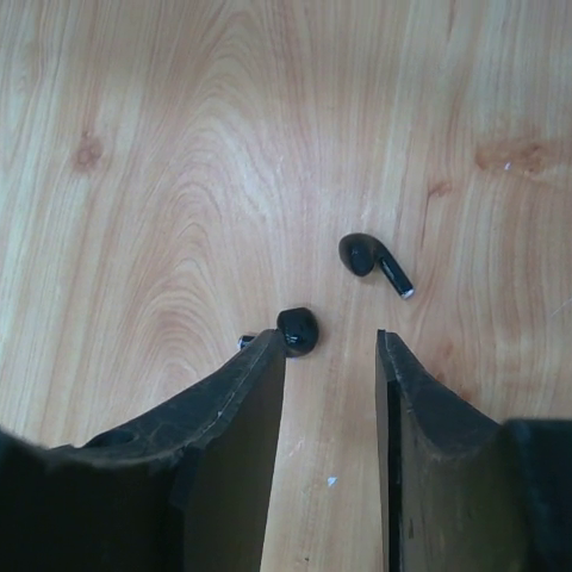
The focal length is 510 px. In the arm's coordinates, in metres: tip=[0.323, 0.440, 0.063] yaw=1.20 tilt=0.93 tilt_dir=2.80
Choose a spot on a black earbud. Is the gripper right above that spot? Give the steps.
Black earbud: at (365, 255)
Spot straight below the gripper: (335, 336)
Gap right in the picture: about 0.013 m
Gap up in the picture: about 0.028 m
Picture right, in the arm's axes = (cos(yaw), sin(yaw)) = (cos(1.20), sin(1.20)) = (0.362, 0.932)
Picture up, in the arm's axes = (-sin(yaw), cos(yaw)) = (-0.932, 0.362)
Move = gap right * picture right + gap up * picture up = 0.013 * (0.362, 0.932) + 0.028 * (-0.932, 0.362) = (-0.021, 0.022) m
New position = tip + move = (0.323, 0.440) + (-0.021, 0.022) = (0.302, 0.462) m
Distance to move = sqrt((-0.021)^2 + 0.022^2) = 0.030 m
Lined up (within 0.02 m)? 0.030 >= 0.02, so no
